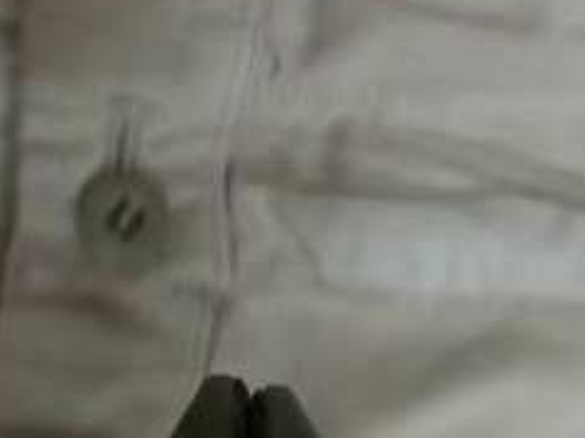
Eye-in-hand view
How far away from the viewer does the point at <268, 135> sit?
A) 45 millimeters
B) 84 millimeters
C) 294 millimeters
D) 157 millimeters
D) 157 millimeters
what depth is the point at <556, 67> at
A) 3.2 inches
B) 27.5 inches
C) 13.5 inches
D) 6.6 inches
D) 6.6 inches
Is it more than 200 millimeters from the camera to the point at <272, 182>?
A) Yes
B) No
B) No
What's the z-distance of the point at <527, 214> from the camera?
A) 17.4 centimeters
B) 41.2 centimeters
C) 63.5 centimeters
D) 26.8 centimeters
A) 17.4 centimeters
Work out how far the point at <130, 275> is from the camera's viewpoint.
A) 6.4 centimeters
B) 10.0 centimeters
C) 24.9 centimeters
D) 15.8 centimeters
D) 15.8 centimeters
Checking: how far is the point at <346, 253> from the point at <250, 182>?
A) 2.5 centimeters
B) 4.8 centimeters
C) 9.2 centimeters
A) 2.5 centimeters
